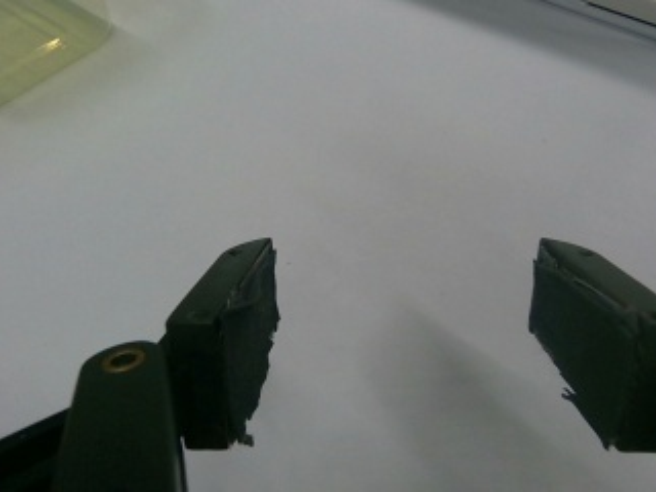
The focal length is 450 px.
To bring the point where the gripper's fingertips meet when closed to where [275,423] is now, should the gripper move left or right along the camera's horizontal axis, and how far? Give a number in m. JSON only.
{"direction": "left", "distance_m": 0.033}

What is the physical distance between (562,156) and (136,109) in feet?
0.600

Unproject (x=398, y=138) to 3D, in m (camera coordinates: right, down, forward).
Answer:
(0.030, -0.045, 0.184)

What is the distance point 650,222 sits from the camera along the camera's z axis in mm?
152

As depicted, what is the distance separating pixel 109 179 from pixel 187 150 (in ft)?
0.104

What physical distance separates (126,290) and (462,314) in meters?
0.113

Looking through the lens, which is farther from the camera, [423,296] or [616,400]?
[423,296]

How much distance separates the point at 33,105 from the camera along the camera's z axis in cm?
20.9

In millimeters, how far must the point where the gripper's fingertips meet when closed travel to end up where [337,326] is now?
41

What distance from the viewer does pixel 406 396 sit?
5.13 inches

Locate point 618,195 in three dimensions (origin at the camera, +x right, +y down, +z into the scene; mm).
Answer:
(110, -19, 160)

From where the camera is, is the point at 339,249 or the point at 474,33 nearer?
the point at 339,249

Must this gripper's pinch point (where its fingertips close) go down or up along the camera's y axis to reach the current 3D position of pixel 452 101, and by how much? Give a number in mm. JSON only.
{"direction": "up", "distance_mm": 70}

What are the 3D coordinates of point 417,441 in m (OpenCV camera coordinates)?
(0.025, 0.055, 0.124)

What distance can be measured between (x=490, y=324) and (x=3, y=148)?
20.6cm

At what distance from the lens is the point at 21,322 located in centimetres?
15.4

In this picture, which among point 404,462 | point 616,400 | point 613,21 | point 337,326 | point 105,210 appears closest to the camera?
point 616,400

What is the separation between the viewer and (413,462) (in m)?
0.121

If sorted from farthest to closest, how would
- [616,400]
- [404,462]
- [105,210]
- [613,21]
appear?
[613,21]
[105,210]
[404,462]
[616,400]

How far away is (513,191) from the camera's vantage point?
0.165 meters

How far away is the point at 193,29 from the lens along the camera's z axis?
0.764ft

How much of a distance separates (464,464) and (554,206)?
9.8 cm

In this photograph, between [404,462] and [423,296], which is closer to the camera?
[404,462]

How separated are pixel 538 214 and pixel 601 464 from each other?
3.31 inches

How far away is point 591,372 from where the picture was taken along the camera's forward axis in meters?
0.072

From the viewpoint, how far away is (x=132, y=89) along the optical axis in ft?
0.690

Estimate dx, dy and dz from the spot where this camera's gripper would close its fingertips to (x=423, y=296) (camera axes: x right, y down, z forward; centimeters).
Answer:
(1.3, 1.0, 3.5)
